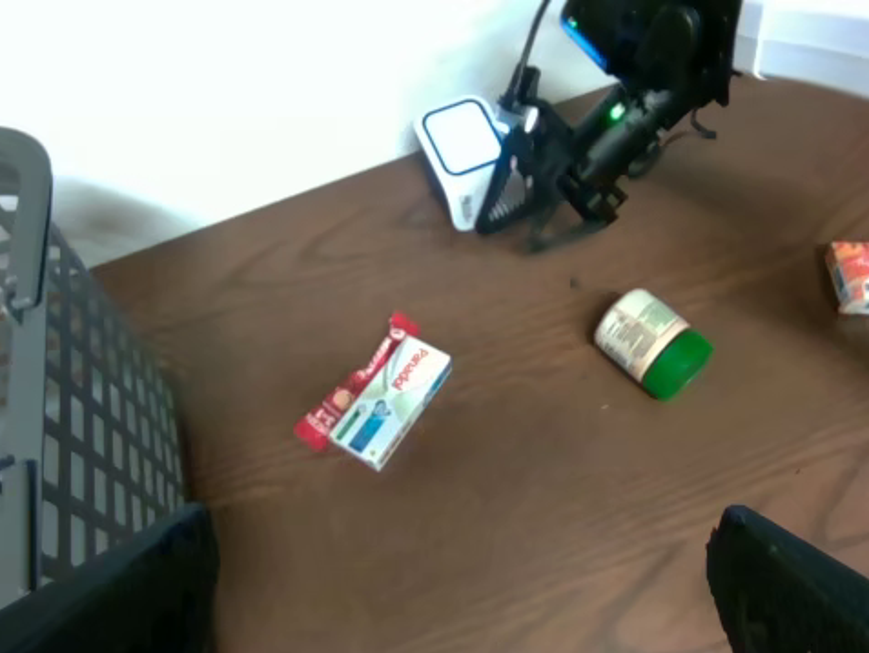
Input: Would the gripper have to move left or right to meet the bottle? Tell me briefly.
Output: Right, as far as I can tell.
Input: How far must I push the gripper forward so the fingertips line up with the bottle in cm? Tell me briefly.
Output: I'd say 38.4 cm.
